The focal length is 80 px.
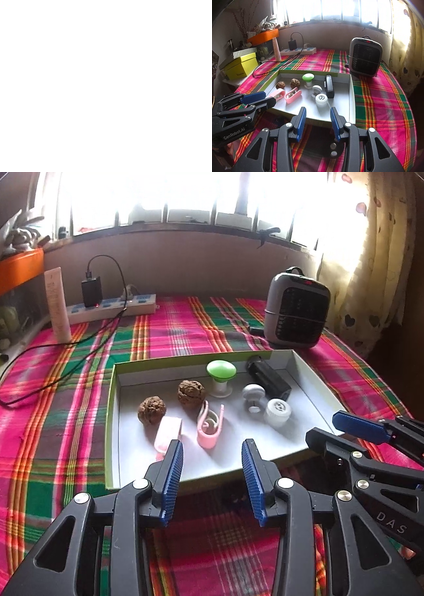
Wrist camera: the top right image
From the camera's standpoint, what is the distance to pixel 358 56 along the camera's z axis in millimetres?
227

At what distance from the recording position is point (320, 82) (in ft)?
0.801

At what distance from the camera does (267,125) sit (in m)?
0.149

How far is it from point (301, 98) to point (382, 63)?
502 millimetres

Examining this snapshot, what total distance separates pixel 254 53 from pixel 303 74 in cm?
43.9

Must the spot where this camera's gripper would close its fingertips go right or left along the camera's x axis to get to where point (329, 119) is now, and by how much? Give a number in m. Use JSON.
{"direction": "right", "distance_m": 0.023}

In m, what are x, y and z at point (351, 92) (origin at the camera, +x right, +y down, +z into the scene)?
(0.079, 0.008, 0.177)

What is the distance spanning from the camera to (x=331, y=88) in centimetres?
18.7

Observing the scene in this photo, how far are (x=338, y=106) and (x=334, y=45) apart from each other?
1.605ft

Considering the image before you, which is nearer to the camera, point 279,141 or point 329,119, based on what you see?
point 279,141

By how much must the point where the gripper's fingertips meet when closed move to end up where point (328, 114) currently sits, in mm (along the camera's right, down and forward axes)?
(22, 18, 39)

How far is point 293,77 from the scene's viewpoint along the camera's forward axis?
0.879 ft

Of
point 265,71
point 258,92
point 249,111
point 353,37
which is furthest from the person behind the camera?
point 353,37

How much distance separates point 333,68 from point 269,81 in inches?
9.28

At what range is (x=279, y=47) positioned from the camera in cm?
60.2

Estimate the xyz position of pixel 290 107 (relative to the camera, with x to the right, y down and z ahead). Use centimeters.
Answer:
(-6.4, 4.5, 18.6)

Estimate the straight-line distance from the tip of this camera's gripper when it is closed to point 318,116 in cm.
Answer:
4.3

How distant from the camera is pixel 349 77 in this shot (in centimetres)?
21.9

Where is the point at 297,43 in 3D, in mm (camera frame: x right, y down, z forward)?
(-158, -357, 562)

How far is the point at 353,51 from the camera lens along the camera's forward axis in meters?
0.225

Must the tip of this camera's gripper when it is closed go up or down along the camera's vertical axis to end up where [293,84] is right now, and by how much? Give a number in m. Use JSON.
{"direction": "up", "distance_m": 0.049}

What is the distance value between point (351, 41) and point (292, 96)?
0.248m

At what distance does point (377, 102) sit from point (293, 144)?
22.5 cm

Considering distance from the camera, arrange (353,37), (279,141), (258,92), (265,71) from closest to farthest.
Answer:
(279,141)
(258,92)
(265,71)
(353,37)

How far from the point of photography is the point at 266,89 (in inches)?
8.32

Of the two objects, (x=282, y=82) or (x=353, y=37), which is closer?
(x=282, y=82)

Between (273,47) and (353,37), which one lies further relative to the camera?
(353,37)
